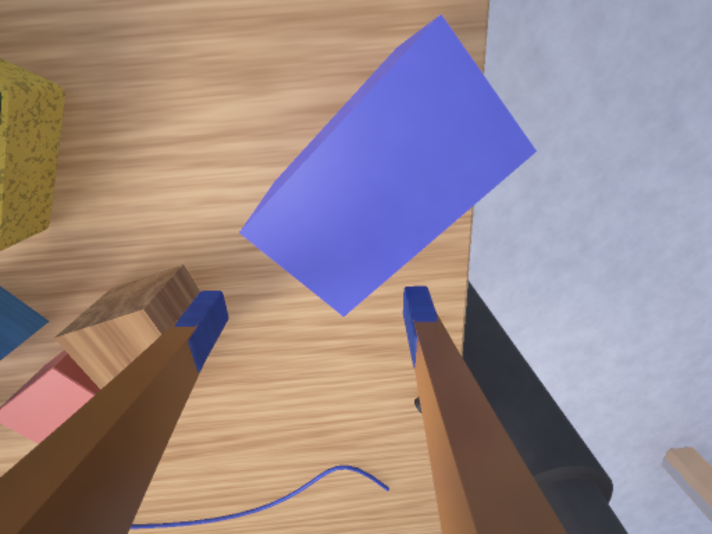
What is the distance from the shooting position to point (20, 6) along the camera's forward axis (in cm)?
13.9

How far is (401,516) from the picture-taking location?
1.025 feet

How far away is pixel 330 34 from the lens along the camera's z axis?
0.488 feet

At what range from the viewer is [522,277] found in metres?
1.14

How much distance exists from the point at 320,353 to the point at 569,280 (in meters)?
1.18

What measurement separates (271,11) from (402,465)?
1.005 ft

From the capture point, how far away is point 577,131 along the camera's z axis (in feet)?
3.10

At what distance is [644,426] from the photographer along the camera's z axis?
1.51 meters

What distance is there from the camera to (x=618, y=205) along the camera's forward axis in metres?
1.05

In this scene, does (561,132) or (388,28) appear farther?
(561,132)

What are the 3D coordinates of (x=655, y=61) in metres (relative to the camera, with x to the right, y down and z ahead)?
(0.756, -0.518, 0.880)

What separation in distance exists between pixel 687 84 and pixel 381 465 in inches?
48.34

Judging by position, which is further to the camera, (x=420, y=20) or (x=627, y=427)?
(x=627, y=427)

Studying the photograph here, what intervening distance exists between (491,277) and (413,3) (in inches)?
42.67

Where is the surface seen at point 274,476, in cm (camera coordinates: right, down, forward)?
(-6.5, 16.7, 27.8)

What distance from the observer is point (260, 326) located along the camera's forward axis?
21.3cm

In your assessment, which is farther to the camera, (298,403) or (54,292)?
(298,403)
